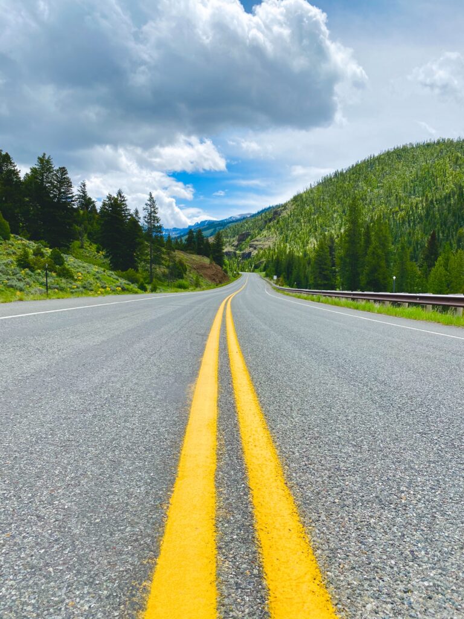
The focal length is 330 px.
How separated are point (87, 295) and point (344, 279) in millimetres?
53454

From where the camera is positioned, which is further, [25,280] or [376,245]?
[376,245]

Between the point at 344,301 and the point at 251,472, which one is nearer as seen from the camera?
the point at 251,472

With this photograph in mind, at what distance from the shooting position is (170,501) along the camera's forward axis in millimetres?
1263

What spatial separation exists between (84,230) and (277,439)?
206 feet

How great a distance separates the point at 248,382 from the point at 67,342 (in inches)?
114

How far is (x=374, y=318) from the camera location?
32.5 feet

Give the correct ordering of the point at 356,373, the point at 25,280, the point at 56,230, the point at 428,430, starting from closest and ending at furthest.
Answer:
the point at 428,430 < the point at 356,373 < the point at 25,280 < the point at 56,230

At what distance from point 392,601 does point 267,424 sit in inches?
47.8

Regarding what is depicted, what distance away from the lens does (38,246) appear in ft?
71.8

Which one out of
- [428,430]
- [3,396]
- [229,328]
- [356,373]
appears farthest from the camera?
[229,328]

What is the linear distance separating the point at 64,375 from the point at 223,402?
1.59m

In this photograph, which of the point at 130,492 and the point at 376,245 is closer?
the point at 130,492

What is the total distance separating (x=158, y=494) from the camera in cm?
132

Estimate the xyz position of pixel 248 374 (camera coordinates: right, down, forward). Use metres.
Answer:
(0.17, 0.65, 3.28)

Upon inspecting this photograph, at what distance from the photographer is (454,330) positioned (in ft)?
24.6

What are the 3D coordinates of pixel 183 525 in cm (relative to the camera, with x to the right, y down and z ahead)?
(-17, 74, 113)

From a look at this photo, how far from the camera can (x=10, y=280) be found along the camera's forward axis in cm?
1512

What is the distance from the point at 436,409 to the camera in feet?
7.78

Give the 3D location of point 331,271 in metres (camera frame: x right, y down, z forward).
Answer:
(21.56, -8.19, 71.38)

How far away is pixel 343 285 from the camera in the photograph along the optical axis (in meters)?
65.3

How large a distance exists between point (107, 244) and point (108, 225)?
7.42 ft

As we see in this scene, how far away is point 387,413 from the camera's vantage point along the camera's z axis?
90.1 inches
